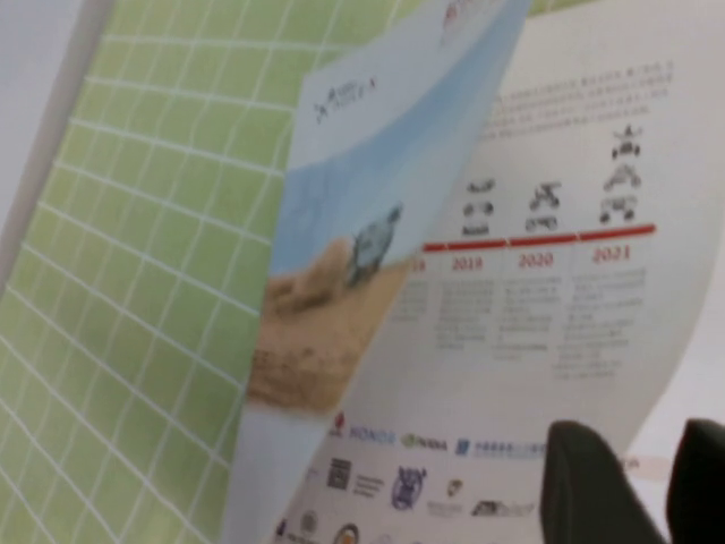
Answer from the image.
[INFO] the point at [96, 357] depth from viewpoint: 0.475 meters.
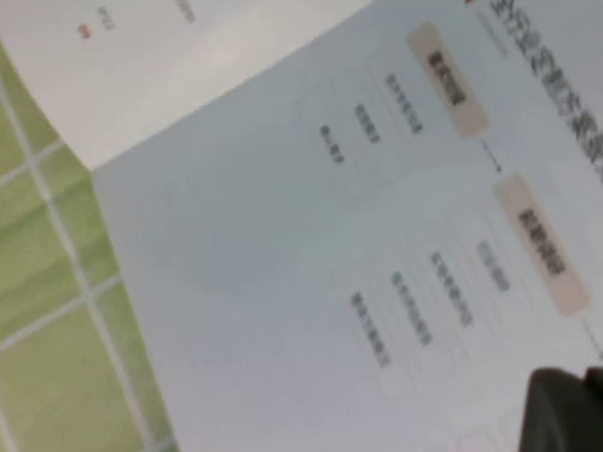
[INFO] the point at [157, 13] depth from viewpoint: 0.233 meters.
